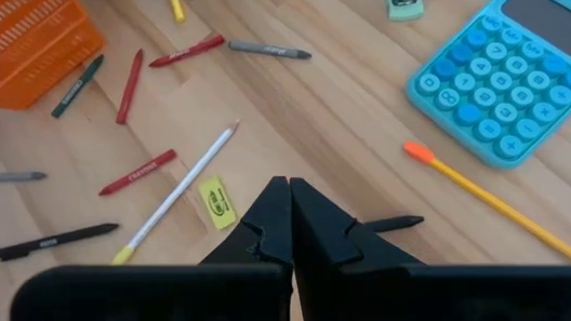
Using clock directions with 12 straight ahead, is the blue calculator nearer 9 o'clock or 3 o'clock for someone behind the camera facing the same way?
3 o'clock.

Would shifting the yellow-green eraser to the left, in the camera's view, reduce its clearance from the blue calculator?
No.

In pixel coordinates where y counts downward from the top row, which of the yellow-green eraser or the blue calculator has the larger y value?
The yellow-green eraser.

